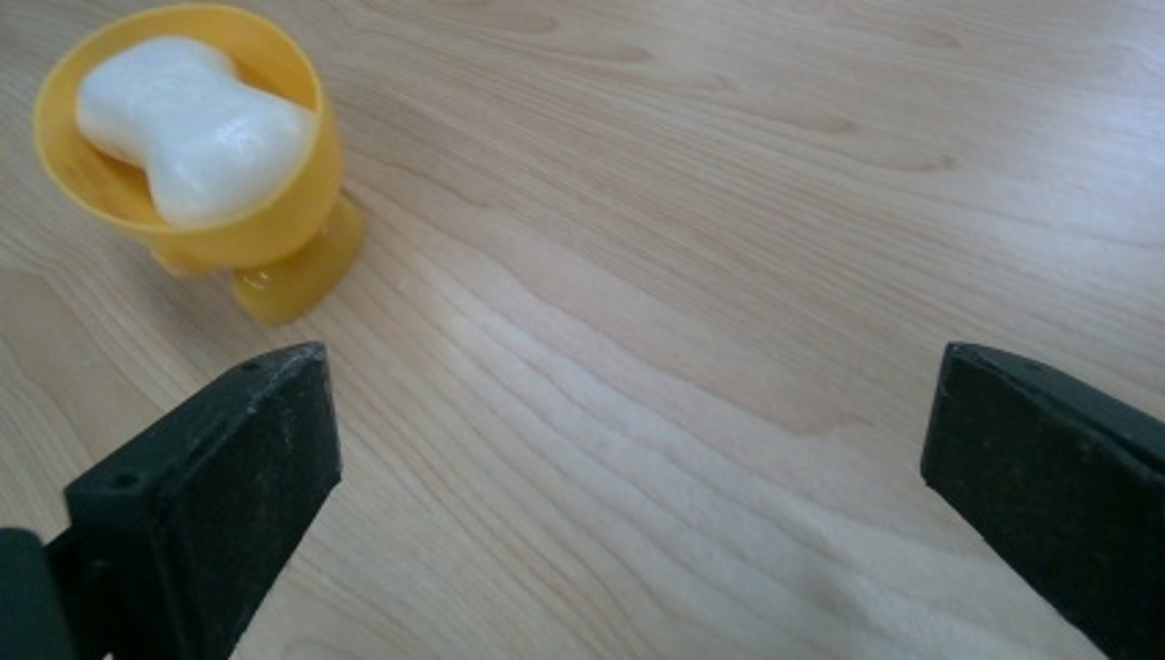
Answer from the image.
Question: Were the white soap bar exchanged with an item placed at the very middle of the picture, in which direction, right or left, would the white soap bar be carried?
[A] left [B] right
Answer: B

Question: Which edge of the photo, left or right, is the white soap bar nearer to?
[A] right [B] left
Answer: B

